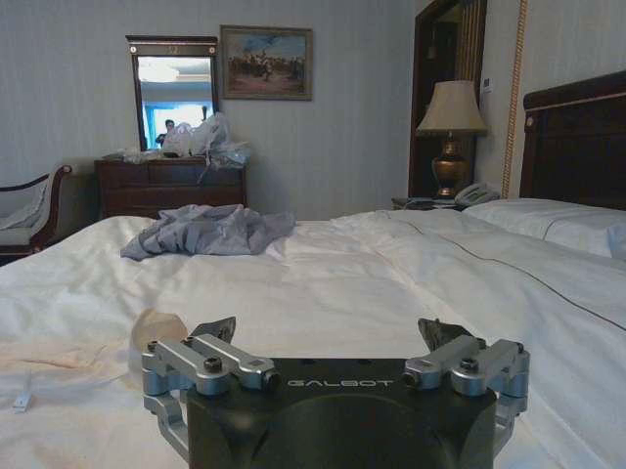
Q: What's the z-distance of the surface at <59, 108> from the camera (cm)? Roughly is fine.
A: about 332 cm
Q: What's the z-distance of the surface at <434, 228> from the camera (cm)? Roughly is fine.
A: about 127 cm
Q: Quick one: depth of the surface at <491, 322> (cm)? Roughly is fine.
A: about 58 cm
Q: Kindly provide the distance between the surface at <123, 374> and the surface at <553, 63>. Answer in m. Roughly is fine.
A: about 2.24 m
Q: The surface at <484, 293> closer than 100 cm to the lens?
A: yes
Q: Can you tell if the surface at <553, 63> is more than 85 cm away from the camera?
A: yes
